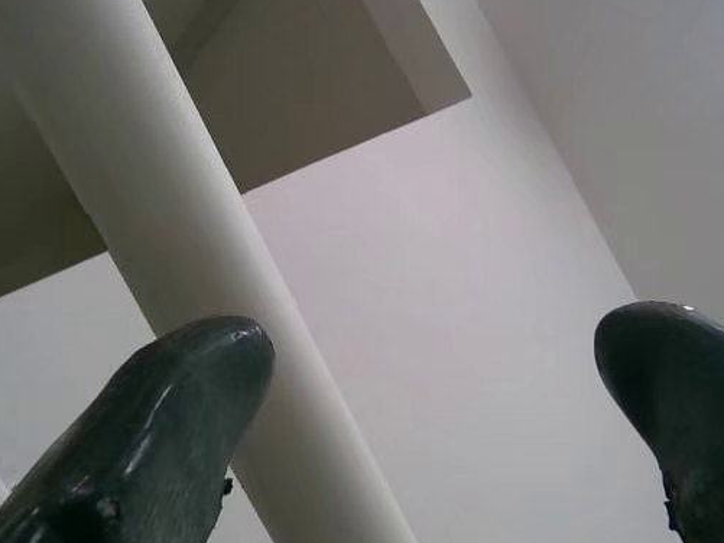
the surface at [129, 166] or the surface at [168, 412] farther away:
surface at [129, 166]
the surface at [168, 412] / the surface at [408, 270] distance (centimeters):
75
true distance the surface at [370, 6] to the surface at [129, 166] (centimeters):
89
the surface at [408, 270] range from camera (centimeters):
81
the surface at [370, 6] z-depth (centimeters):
90
